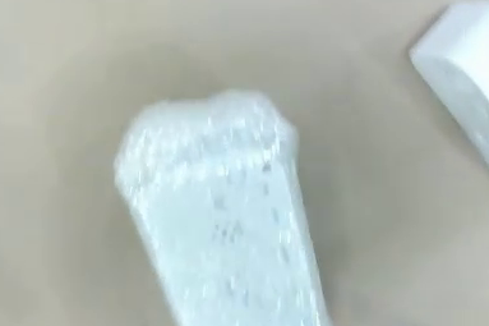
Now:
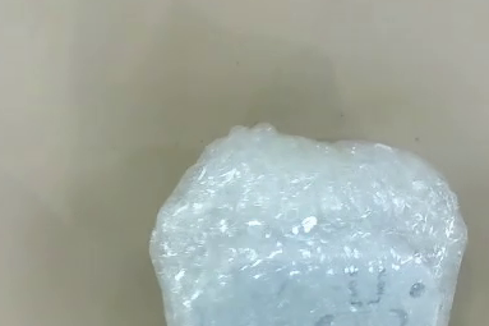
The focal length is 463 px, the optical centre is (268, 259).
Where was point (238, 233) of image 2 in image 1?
[158, 160]
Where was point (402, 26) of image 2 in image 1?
[235, 8]
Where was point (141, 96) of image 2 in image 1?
[85, 101]
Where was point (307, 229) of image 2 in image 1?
[194, 147]
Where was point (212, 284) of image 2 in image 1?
[153, 192]
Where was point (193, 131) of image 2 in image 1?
[123, 113]
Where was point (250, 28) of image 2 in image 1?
[140, 40]
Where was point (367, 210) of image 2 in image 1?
[226, 127]
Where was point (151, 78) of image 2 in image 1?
[88, 88]
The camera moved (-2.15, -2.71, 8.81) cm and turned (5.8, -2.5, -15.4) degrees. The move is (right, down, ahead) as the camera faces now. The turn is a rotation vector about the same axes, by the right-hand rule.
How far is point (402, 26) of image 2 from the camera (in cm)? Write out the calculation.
In image 1: (235, 8)
Lens distortion: too large to triangulate
Depth: about 14.2 cm
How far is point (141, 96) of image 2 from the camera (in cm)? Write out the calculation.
In image 1: (85, 101)
Lens distortion: too large to triangulate
Depth: about 14.9 cm
